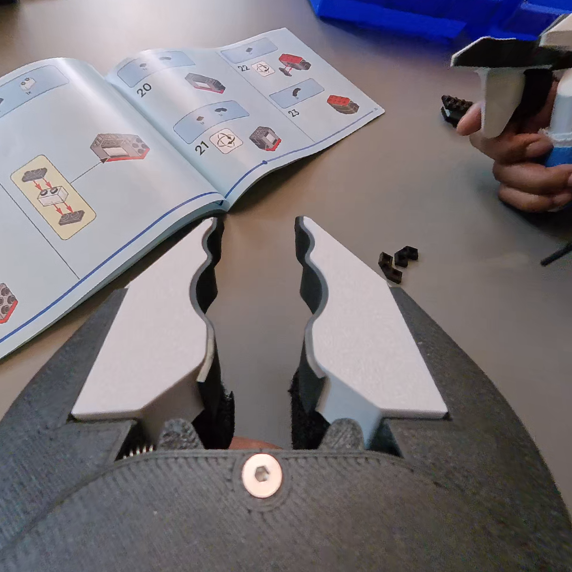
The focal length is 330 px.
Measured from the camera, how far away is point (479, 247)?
25.0 cm

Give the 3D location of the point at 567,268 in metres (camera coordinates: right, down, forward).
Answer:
(0.215, -0.016, 0.271)

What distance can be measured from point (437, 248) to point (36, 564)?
245mm

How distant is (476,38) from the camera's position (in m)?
0.40

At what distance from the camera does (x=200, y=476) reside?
0.172 feet

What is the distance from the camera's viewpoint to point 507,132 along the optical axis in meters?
0.25

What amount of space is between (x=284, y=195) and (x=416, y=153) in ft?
0.45

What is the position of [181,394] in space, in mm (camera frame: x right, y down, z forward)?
(-22, 22, 68)

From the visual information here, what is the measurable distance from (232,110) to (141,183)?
0.09 metres

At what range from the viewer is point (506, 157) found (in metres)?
0.25

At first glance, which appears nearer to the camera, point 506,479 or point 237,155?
point 506,479

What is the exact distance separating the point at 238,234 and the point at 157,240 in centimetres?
5.2

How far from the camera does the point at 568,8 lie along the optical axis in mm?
461

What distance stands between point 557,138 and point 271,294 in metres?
0.23

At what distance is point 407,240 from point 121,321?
0.652 feet

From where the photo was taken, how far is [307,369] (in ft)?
0.25

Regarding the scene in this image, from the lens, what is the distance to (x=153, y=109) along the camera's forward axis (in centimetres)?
19.2

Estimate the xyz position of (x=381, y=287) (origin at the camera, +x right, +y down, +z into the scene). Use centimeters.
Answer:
(2.7, 0.0, 9.7)

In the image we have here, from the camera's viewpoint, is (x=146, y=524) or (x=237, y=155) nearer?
(x=146, y=524)

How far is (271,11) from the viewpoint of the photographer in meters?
0.29
